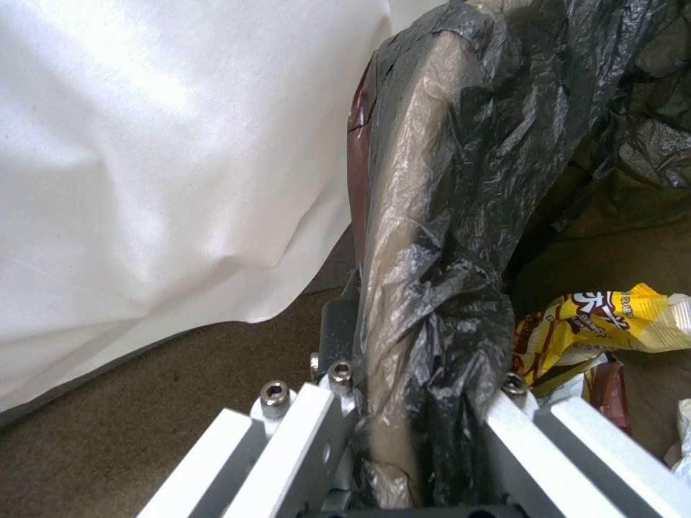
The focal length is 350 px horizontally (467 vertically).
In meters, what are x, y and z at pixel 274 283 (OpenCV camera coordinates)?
(-0.045, 0.010, 0.225)

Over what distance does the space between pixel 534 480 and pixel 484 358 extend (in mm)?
25

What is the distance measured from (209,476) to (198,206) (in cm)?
11.6

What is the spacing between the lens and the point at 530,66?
0.343 feet

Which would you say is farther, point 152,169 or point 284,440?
point 152,169

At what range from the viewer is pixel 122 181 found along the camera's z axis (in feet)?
0.494

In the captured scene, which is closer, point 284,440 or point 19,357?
point 284,440

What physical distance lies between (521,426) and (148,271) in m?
0.189

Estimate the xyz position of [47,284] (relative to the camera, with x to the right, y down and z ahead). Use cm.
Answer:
(-15.6, 0.9, 18.2)

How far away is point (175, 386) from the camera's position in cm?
47.3

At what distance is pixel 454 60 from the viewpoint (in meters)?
0.094

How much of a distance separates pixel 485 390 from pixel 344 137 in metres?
0.126

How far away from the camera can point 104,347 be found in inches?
9.89

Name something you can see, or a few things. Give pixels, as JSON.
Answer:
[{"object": "yellow snack packet", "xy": [605, 324]}]

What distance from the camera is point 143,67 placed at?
0.125 meters

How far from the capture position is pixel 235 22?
4.99 inches

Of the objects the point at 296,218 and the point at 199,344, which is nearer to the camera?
the point at 296,218

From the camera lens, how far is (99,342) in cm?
23.9
